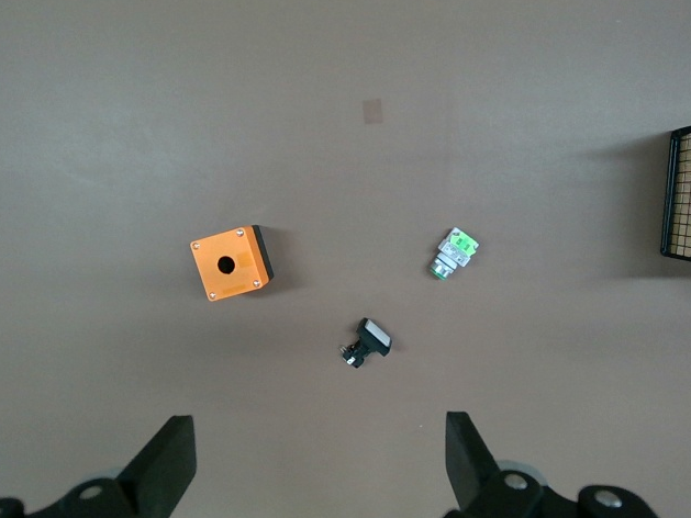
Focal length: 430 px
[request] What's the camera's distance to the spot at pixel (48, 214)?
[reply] 58.4 cm.
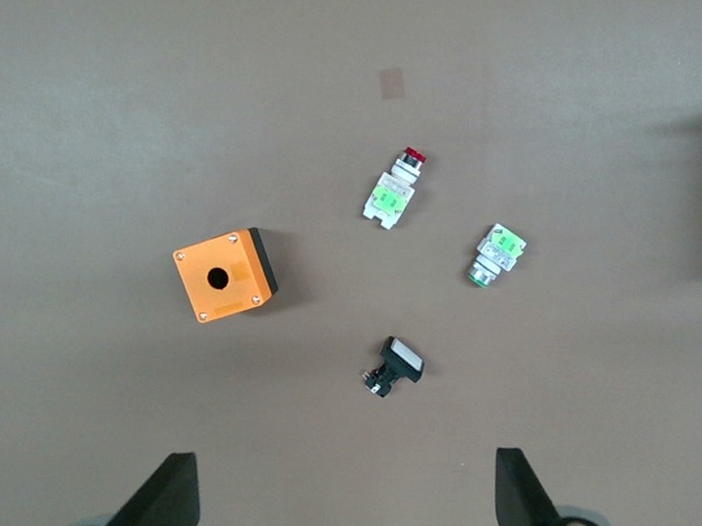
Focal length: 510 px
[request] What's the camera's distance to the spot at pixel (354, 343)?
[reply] 56.6 cm.
